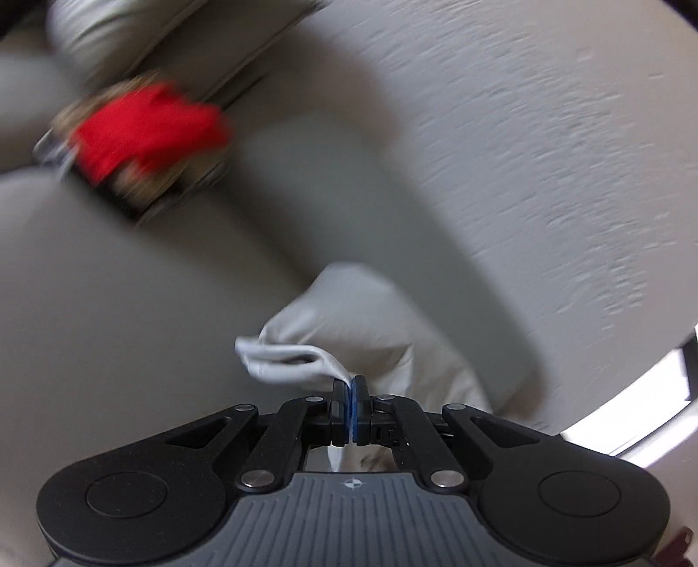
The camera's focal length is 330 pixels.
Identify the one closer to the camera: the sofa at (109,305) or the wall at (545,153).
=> the sofa
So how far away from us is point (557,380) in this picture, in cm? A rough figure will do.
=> approx. 75 centimetres
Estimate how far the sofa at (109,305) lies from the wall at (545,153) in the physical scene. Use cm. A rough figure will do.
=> approx. 81 centimetres
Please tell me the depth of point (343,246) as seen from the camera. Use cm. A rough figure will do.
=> approx. 59 centimetres
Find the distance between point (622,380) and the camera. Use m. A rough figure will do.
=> approx. 0.70 metres
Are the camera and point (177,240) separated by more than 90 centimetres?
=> no
